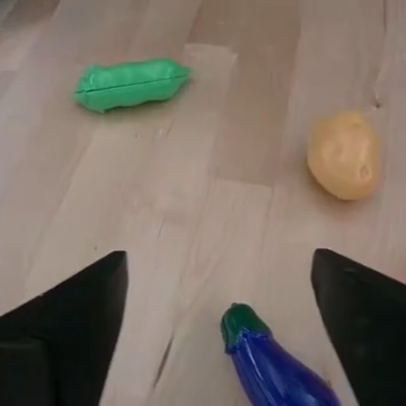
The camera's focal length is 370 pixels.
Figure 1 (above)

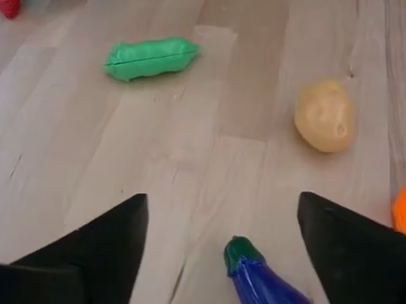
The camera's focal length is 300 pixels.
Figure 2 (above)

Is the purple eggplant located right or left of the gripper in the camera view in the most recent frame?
right

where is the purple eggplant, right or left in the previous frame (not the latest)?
right

